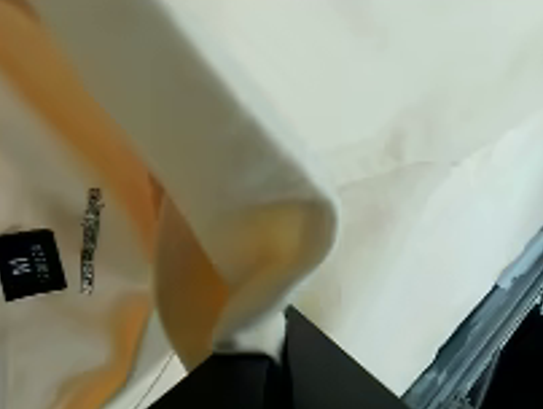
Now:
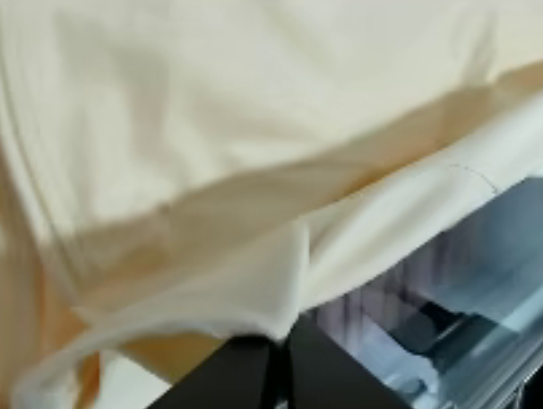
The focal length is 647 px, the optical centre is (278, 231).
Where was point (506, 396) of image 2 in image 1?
[484, 364]
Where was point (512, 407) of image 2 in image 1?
[486, 374]
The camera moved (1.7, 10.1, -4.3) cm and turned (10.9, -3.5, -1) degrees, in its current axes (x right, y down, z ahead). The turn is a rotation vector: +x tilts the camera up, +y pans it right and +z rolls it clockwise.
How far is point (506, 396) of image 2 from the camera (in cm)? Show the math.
In image 1: (484, 364)
Lens distortion: small
Without the rotation = (484, 364) rotated by (-10.9, 3.5, 1) degrees = (539, 508)
Shift in y = 508 − 396 = 112 px
Pixels from centre = 508 − 231 = 277 px
Depth = (focal length × move down − pixels from centre × move ahead) ÷ shift = (647 × 10.1 − 277 × (-4.3)) ÷ 112 = (6534.7 − (-1191.1)) ÷ 112 = 7725.8 ÷ 112 = 69.0 cm
